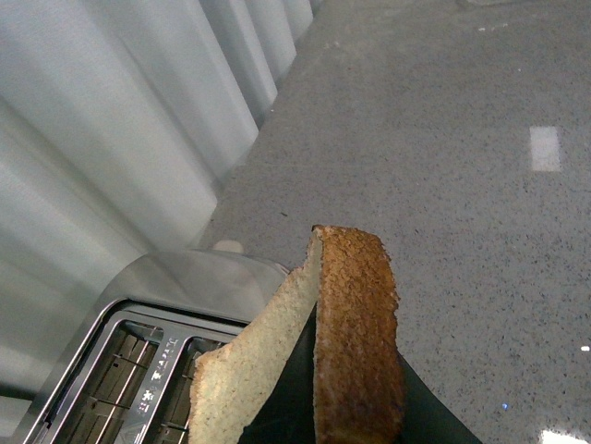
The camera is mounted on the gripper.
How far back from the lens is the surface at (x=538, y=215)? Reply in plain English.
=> About 15.2 in.
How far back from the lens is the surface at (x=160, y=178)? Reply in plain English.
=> About 17.3 in.
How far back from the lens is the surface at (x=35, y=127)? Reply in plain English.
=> About 13.6 in.
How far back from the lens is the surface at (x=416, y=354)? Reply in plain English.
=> About 13.4 in.
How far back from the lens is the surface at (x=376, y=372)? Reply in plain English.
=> About 2.7 in.
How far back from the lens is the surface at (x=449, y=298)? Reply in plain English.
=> About 14.3 in.
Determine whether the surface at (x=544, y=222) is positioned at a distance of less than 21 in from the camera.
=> yes
